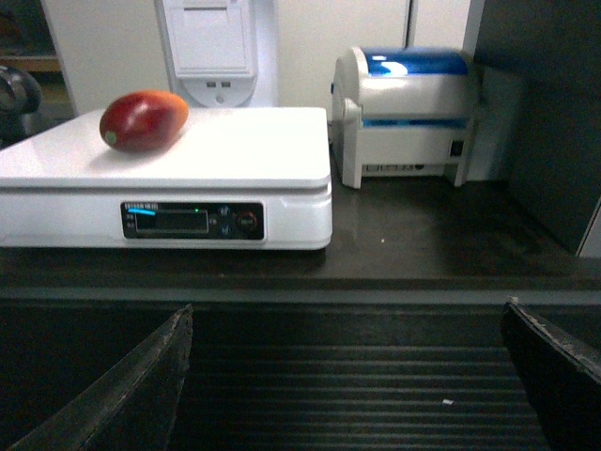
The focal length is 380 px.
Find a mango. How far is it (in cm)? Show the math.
Pixel: (144, 118)
Endpoints: (100, 121), (185, 121)
Size in pixels = 185 - 100 = 85 px
Physical size ≈ 8.8 cm
Distance = focal length · physical size / size in pixels = 380 · 8.8 / 85 = 39.3 cm
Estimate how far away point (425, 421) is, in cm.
44.4
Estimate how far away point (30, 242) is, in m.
0.361
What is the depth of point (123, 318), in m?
0.371
